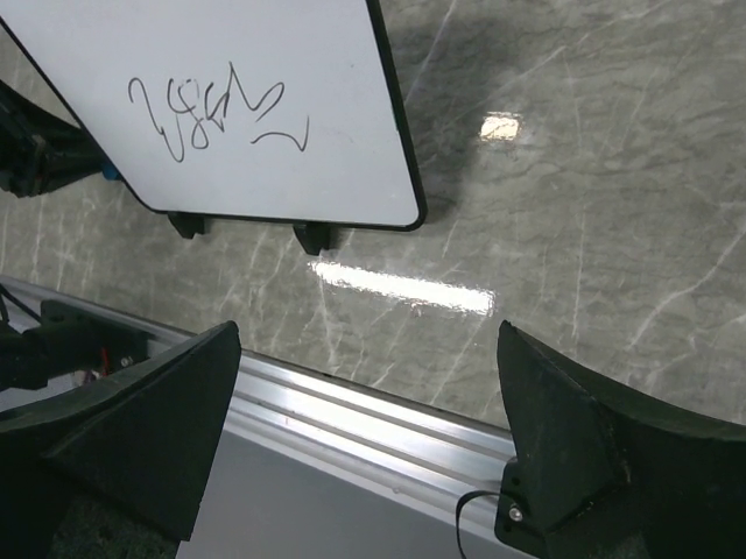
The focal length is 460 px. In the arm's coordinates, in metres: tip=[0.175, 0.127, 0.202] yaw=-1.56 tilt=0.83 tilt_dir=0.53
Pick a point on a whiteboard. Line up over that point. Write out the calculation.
Whiteboard: at (229, 107)
Where the gripper would land: (512, 259)
Offset right in the picture: about -0.171 m
Offset up in the picture: about 0.103 m
Picture right, in the arm's axes = (cos(yaw), sin(yaw)) = (cos(-1.56), sin(-1.56)) = (0.011, -1.000)
Picture up, in the arm's axes = (-sin(yaw), cos(yaw)) = (1.000, 0.011)
Move = offset right * picture right + offset up * picture up = -0.171 * (0.011, -1.000) + 0.103 * (1.000, 0.011) = (0.101, 0.172) m
New position = tip + move = (0.175, 0.127) + (0.101, 0.172) = (0.276, 0.299) m
Length of the move = sqrt(0.101^2 + 0.172^2) = 0.199 m
Already lined up (within 0.02 m)? 0.199 >= 0.02, so no
